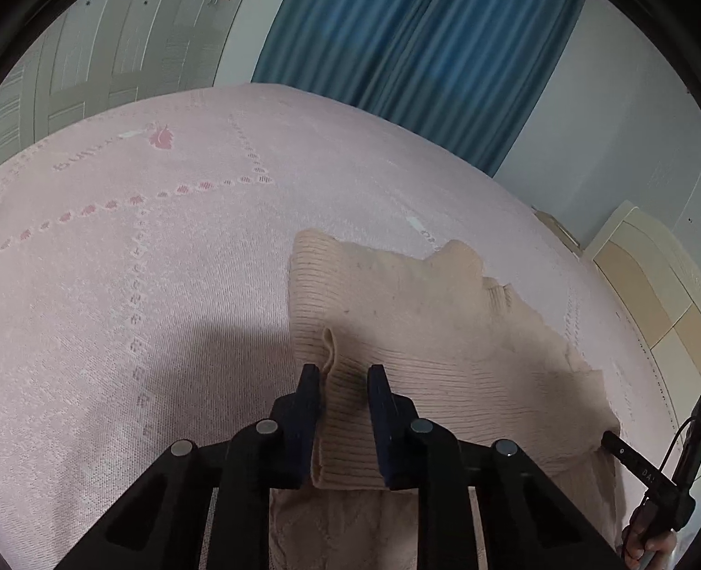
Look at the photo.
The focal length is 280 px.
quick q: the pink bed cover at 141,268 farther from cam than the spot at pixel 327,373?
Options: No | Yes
Yes
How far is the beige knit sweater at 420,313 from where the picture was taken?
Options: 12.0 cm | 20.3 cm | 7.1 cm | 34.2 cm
20.3 cm
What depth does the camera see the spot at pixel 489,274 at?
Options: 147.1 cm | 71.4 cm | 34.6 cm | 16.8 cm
34.6 cm
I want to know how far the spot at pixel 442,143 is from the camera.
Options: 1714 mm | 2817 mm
1714 mm
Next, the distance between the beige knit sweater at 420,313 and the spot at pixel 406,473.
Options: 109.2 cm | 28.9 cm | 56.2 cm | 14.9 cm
14.9 cm
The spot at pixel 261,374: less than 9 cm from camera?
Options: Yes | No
No
